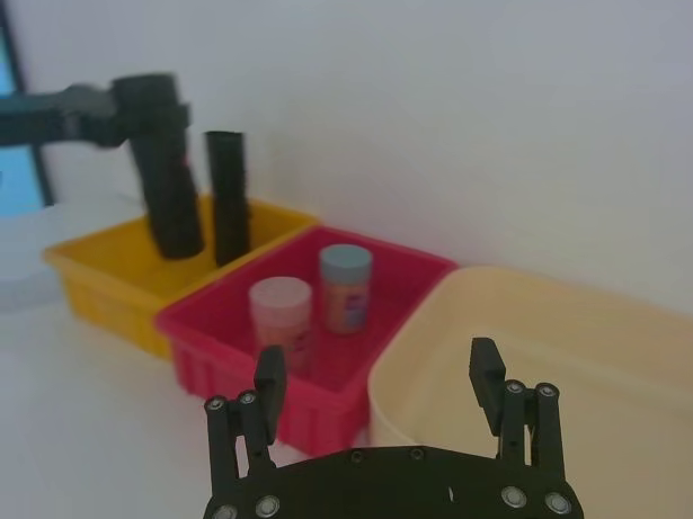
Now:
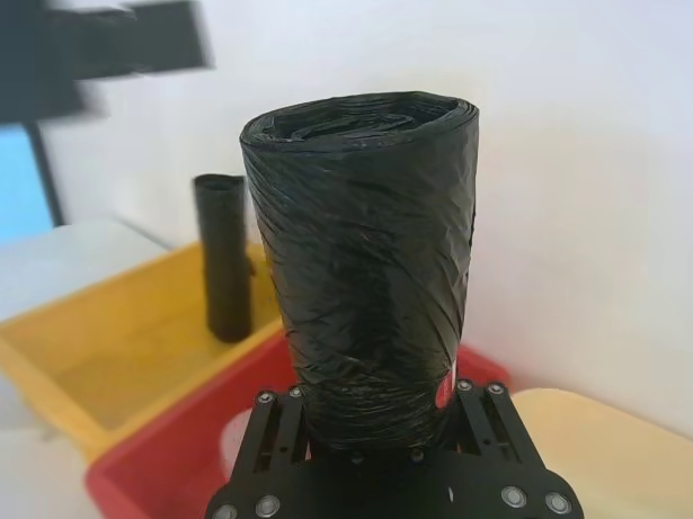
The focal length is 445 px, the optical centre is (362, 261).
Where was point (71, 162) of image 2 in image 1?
[66, 149]
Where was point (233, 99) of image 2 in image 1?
[229, 74]
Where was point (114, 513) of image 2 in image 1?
[182, 335]
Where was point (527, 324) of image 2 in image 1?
[467, 224]
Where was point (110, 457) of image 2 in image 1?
[169, 309]
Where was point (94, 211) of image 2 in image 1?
[87, 193]
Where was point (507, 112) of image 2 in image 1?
[440, 63]
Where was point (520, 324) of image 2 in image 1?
[462, 225]
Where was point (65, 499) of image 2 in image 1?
[124, 365]
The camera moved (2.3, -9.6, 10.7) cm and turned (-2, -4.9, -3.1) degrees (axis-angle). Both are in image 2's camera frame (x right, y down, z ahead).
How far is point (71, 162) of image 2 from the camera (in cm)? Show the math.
Same point in image 1: (66, 149)
Lens distortion: small
With the camera's turn undone = (66, 149) rotated by (2, 4.9, 3.1) degrees = (122, 124)
Disparity in x = 122 - 71 = 51 px
Pixels from centre = 122 - 362 = -240 px
Depth = (focal length × move right - pixels from centre × move ahead) / disparity = (445 × 2.3 - (-240) × 10.7) / 51 = (1023.5 - (-2568)) / 51 = 3591.5 / 51 = 70.4 cm
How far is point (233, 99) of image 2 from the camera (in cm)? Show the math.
Same point in image 1: (229, 74)
Lens distortion: small
With the camera's turn undone = (229, 74) rotated by (2, 4.9, 3.1) degrees = (278, 54)
Disparity in x = 278 - 233 = 45 px
Pixels from centre = 278 - 362 = -84 px
Depth = (focal length × move right - pixels from centre × move ahead) / disparity = (445 × 2.3 - (-84) × 10.7) / 45 = (1023.5 - (-898.8)) / 45 = 1922.3 / 45 = 42.7 cm
